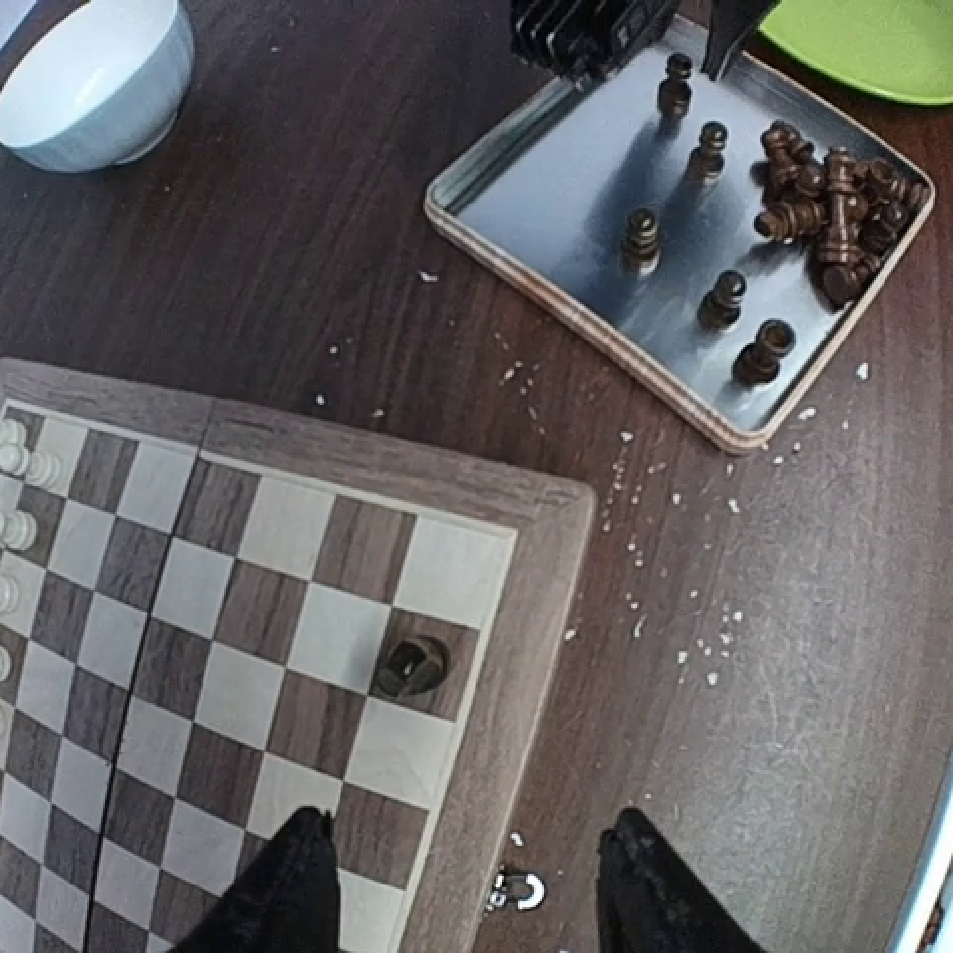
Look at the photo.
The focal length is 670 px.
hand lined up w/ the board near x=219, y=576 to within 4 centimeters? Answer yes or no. no
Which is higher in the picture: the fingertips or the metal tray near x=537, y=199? the metal tray near x=537, y=199
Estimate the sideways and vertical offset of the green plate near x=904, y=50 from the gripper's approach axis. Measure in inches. 9.3 inches right, 8.0 inches up
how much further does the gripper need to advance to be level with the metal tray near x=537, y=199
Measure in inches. about 9.0 inches
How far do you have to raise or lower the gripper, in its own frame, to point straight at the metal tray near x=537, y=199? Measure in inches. 3.6 inches up
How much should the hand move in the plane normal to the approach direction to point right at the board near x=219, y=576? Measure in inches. 3.4 inches left, 1.2 inches down
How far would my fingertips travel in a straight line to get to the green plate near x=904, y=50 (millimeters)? about 410 millimeters
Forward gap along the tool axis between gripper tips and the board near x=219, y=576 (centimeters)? about 12.9 centimeters
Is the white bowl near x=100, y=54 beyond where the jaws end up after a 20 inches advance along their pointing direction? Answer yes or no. no
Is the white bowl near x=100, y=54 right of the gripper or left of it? left
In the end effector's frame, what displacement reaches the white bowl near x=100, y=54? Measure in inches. 8.3 inches left, 7.8 inches up, 11.9 inches forward
